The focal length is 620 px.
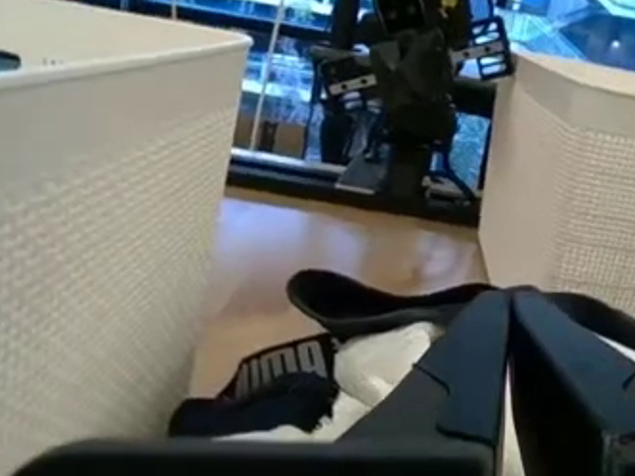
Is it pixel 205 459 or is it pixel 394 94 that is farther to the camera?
pixel 394 94

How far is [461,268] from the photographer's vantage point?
59.6cm

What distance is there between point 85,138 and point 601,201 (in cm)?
30.1

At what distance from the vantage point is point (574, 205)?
14.39 inches

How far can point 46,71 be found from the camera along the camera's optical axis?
0.142m

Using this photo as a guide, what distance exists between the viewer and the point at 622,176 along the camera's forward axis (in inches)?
13.79

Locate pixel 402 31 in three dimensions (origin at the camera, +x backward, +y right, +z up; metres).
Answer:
(-0.570, 0.080, 0.194)

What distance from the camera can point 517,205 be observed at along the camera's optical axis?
484 millimetres

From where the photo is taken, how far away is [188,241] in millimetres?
271

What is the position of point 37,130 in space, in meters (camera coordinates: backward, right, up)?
(-0.149, -0.060, 0.024)

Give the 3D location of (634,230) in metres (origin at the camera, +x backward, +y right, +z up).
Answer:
(-0.362, 0.199, 0.004)

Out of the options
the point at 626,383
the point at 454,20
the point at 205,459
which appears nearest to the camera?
the point at 205,459

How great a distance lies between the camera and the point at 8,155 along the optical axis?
0.461 ft

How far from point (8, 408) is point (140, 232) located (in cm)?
6.9

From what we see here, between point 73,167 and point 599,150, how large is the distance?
0.961ft

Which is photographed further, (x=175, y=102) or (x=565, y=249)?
(x=565, y=249)

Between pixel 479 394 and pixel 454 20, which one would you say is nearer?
pixel 479 394

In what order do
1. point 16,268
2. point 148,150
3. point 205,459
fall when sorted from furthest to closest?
point 148,150 > point 16,268 > point 205,459

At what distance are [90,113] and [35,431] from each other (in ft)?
0.288

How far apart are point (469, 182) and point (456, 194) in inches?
1.35

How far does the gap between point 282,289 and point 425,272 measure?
140 mm

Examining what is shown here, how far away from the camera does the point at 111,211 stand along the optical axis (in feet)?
0.642

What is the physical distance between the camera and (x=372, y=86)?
626 mm
